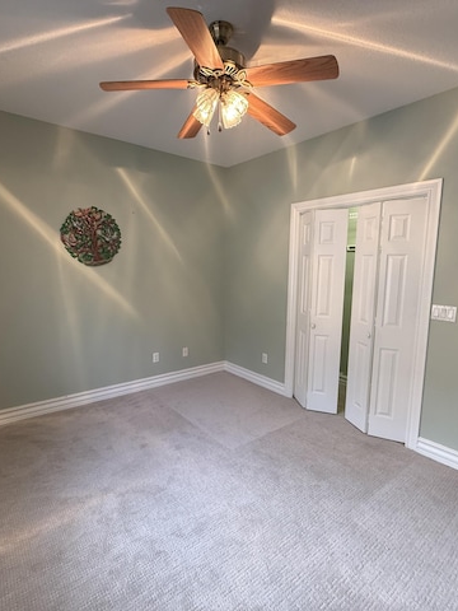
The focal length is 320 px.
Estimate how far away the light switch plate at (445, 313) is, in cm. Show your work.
Endpoints: (430, 311), (456, 314)
Physical span ~ 19.6 cm
Span in the image = sqrt((456 - 430)**2 + (314 - 311)**2) = 26 px
Distance from the camera = focal length * physical span / span in the image = 320 * 19.6 / 26 = 241.2 cm
